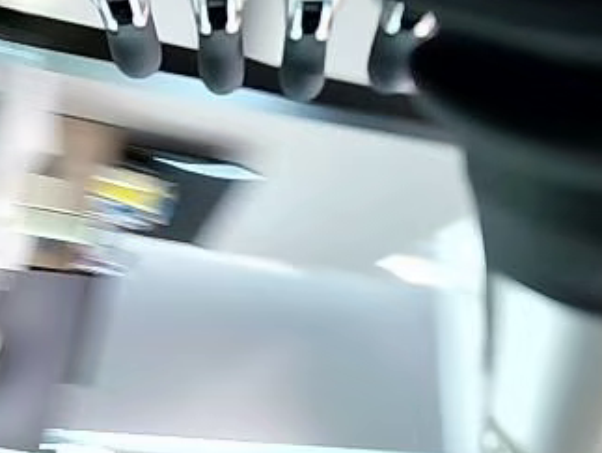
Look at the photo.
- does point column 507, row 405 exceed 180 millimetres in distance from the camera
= no
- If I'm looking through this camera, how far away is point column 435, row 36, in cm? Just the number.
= 6.6
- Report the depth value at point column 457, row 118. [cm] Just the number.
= 6.6
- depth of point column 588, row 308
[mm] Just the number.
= 74
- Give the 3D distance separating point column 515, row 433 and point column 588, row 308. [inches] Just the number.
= 3.0
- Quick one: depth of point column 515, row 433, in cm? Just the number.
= 13.9
